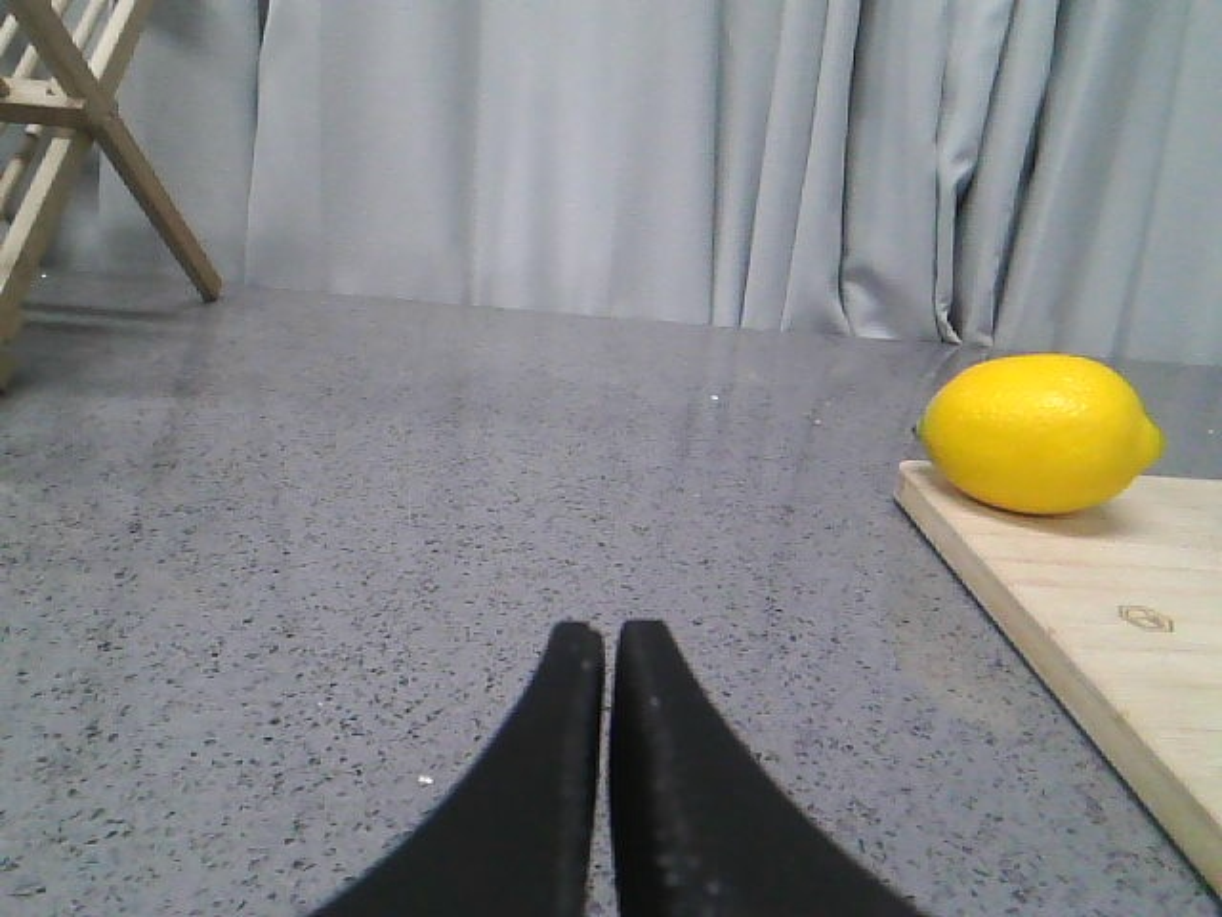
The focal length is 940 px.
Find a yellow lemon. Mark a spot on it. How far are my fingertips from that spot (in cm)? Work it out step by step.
Where the fingertips would meet: at (608, 687), depth ≈ 11.6 cm
Yellow lemon: at (1041, 434), depth ≈ 36.7 cm
Ahead = object depth - fingertip depth = 36.7 - 11.6 = 25.1 cm
Right of the fingertips ≈ 16.7 cm
Down from the fingertips ≈ -2.7 cm
Distance = √(ahead² + right² + down²) = √(25.1² + 16.7² + (-2.7)²) = 30.3 cm
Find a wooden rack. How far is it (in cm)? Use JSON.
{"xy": [65, 109], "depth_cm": 51.4}
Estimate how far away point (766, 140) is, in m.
0.725
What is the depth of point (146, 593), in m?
0.318
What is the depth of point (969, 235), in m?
0.744
